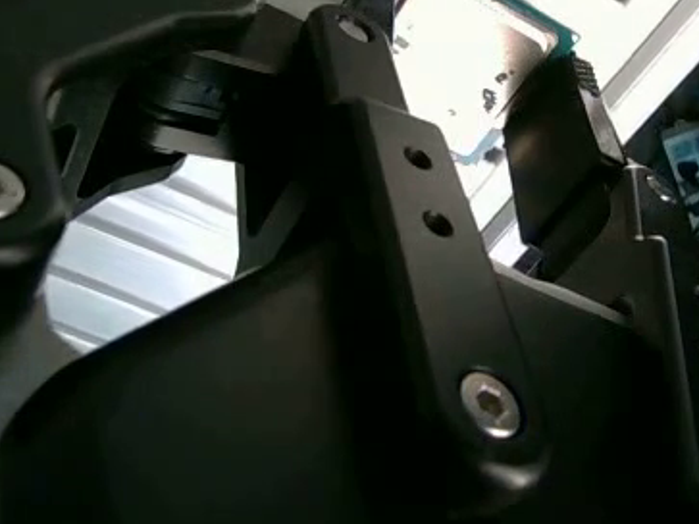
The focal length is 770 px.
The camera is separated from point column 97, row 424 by 0.06 metres.
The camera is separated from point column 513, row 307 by 0.09 metres.
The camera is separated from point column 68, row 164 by 0.09 metres.
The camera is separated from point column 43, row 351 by 0.07 metres.
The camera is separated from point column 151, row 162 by 0.11 metres.
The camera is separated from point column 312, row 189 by 0.10 metres.
